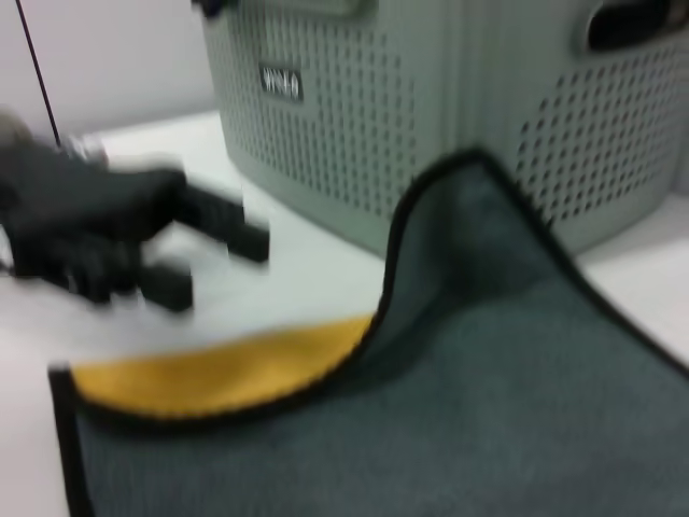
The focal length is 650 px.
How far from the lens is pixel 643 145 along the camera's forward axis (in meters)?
0.425

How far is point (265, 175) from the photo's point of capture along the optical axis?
21.00 inches

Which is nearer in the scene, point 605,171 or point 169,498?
point 169,498

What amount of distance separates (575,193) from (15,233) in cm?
30.4

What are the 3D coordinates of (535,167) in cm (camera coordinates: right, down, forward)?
(10.3, -5.3, 36.9)

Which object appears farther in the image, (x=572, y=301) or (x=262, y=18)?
(x=262, y=18)

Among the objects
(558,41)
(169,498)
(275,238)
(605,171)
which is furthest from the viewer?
(275,238)

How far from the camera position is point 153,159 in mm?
644

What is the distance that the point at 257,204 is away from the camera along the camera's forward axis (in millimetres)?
541

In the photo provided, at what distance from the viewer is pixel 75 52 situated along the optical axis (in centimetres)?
71.0

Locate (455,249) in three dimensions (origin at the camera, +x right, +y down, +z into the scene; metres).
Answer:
(0.060, -0.007, 0.377)

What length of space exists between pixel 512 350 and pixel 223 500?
15.7cm

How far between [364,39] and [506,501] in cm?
24.9

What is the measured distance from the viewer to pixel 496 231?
0.375m

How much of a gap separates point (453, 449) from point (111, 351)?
0.648 ft

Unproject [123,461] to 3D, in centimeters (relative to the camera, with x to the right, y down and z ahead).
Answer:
(-9.9, 8.7, 28.5)

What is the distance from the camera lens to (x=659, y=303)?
1.261ft

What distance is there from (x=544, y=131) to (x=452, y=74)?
6.4 centimetres

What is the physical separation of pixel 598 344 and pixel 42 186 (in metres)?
0.280

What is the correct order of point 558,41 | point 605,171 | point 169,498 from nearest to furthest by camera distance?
1. point 169,498
2. point 558,41
3. point 605,171

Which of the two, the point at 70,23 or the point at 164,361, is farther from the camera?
the point at 70,23

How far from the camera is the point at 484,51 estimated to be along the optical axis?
321 mm

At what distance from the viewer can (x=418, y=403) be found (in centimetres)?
30.5
